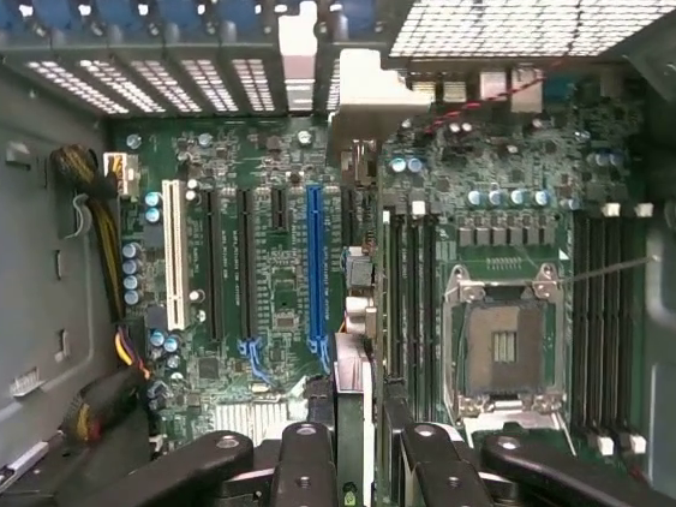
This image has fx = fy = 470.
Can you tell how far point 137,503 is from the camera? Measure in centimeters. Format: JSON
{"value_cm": 7.7}
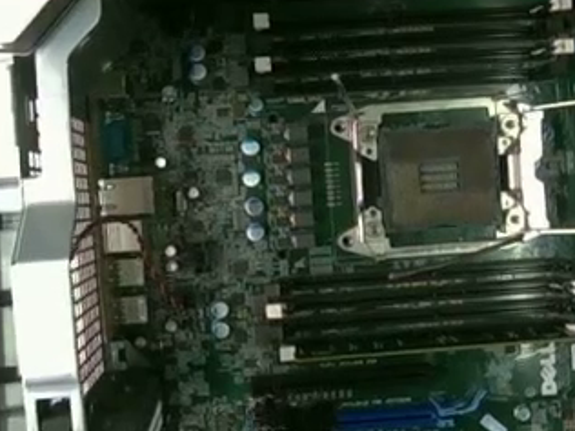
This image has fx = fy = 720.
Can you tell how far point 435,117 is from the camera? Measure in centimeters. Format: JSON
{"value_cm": 35.6}
